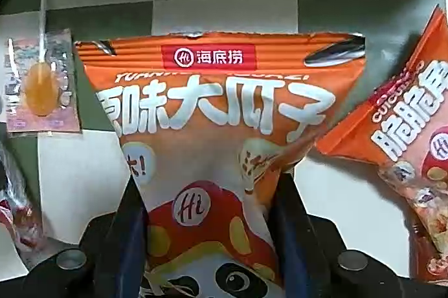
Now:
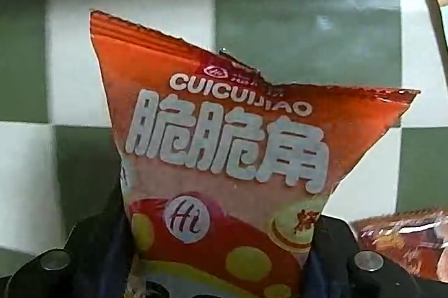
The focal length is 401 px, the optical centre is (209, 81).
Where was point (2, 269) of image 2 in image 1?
hidden
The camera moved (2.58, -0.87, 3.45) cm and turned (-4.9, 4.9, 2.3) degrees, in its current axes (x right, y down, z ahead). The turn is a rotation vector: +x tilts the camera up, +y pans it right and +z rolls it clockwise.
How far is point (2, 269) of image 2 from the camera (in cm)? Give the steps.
In image 1: hidden, so can't triangulate
Depth by eye ≈ 19.4 cm
